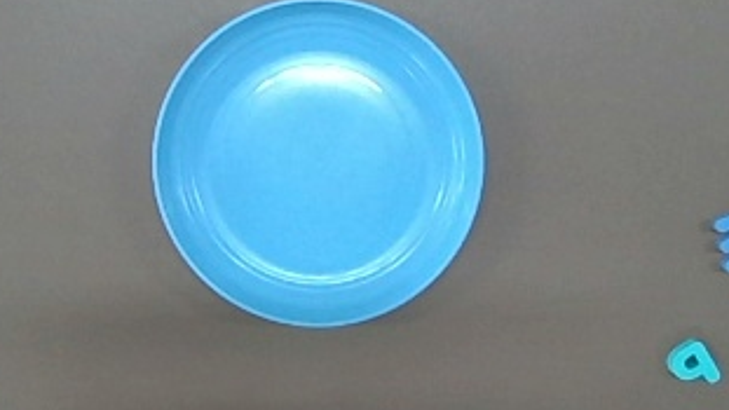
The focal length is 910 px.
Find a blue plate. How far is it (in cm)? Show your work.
Pixel: (319, 146)
Endpoints: (153, 162), (481, 162)
Size in pixels = 481 - 153 = 328 px
Physical size ≈ 19.6 cm
Distance from the camera = focal length * physical size / size in pixels = 910 * 19.6 / 328 = 54.4 cm
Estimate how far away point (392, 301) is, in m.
0.557
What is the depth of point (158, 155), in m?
0.542
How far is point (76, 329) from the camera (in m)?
0.583
